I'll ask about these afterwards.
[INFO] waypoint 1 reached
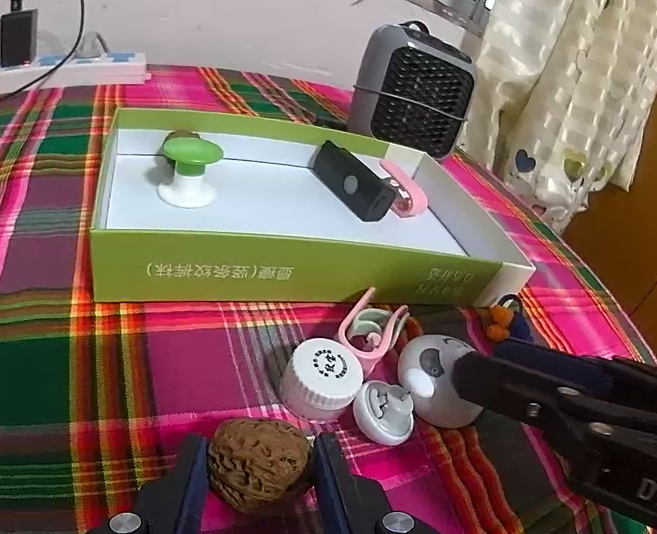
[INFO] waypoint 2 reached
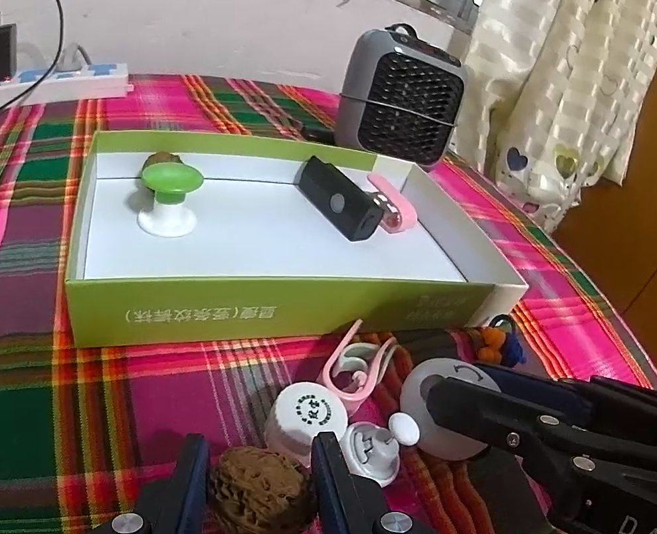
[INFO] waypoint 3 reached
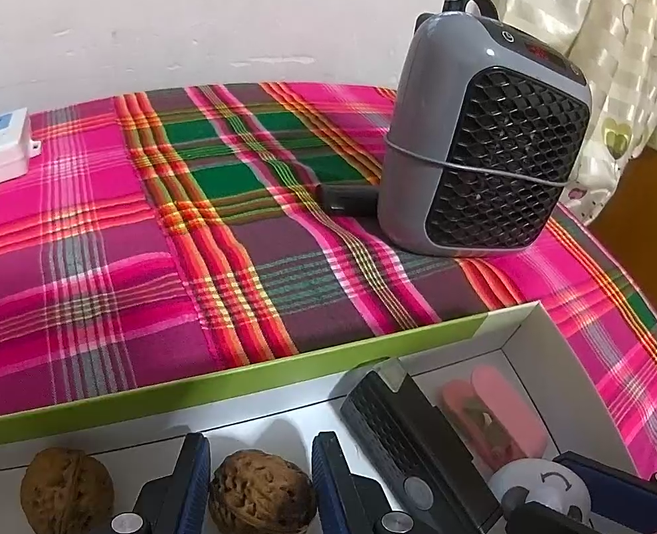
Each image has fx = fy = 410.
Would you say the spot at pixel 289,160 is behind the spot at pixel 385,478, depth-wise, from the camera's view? yes
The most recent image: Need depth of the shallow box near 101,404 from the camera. Approximately 92 millimetres.
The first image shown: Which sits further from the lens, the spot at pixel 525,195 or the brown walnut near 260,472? That would be the spot at pixel 525,195.
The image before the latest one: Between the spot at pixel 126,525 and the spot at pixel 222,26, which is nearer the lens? Going with the spot at pixel 126,525.
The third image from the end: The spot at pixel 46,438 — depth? I'd say 97 millimetres.
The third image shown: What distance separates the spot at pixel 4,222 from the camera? Looks like 177 millimetres.
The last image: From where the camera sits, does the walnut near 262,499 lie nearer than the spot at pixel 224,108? yes
